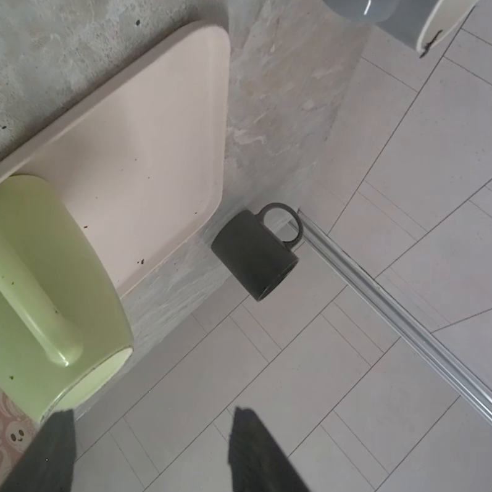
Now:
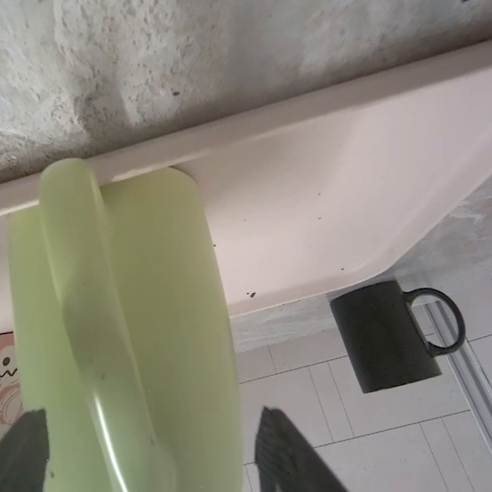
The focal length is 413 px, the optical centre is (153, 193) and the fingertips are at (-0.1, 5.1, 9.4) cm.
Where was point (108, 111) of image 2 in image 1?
out of view
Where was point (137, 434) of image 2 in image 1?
[44, 307]
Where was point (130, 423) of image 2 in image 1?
[38, 302]
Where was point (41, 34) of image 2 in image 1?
out of view
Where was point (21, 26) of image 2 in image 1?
out of view
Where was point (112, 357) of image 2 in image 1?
[14, 271]
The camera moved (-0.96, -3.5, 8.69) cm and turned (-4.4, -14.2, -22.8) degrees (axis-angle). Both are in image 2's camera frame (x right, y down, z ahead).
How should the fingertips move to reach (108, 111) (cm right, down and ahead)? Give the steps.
Match in image 1: out of view, so can't triangulate
Depth by eye ≈ 12.9 cm
Right of the camera ≈ -1.4 cm
Down from the camera ≈ -2.4 cm
From the fingertips = (right, down, depth) - fingertips = (-1.4, -2.4, 12.9) - (-0.1, 5.1, 9.4) = (-1.3, -7.5, 3.5) cm
Would closing now pinch that exact spot? no
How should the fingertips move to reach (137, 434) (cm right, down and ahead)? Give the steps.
Match in image 1: (44, 307)
Lens distortion: small
Without the rotation = (44, 307) rotated by (4.4, 14.2, 22.8) degrees = (120, 242)
Disparity in y = 242 - 434 = -192 px
Pixels from centre = 242 - 193 = 49 px
Depth = (focal length × move down - pixels from centre × move ahead) / disparity = (413 × (-3.5) - 49 × 8.69) / (-192) = (-1445.5 - 425.81) / (-192) = -1871.31 / (-192) = 9.7 cm
Right of the camera ≈ -0.4 cm
Down from the camera ≈ 5.3 cm
From the fingertips = (right, down, depth) - fingertips = (-0.4, 5.3, 9.7) - (-0.1, 5.1, 9.4) = (-0.3, 0.2, 0.3) cm
Would closing now pinch that exact spot? yes
